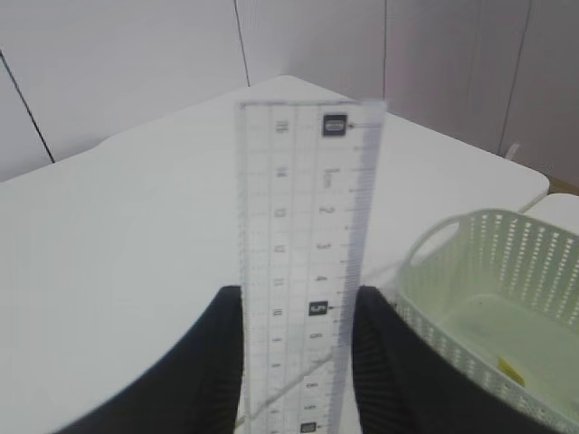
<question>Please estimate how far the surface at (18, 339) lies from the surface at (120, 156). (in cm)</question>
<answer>35.8</answer>
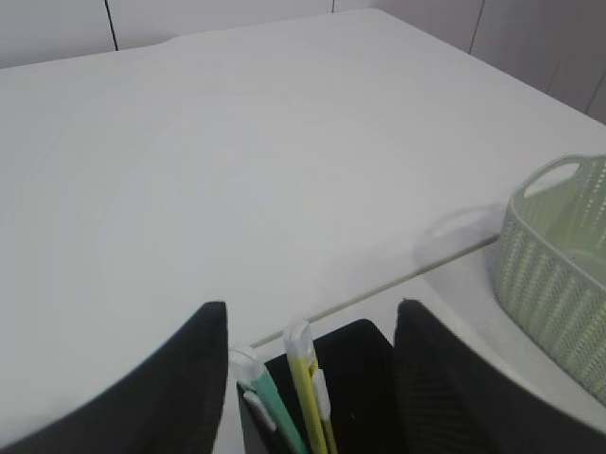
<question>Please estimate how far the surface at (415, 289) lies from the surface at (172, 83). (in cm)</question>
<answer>44.7</answer>
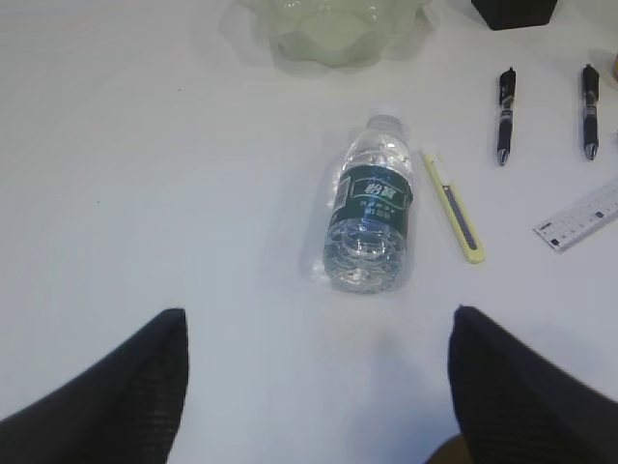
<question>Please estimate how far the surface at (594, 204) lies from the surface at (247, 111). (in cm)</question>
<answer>33.9</answer>
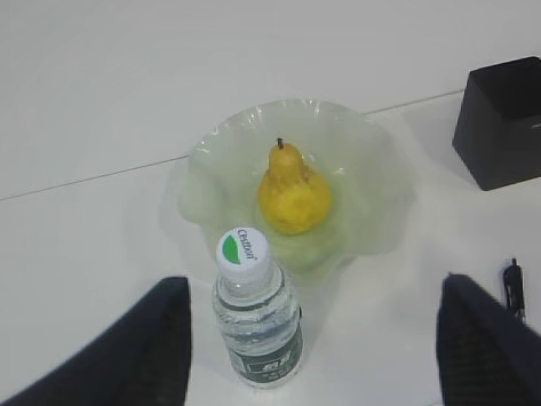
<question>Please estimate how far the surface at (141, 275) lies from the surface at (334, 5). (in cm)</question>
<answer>47.0</answer>
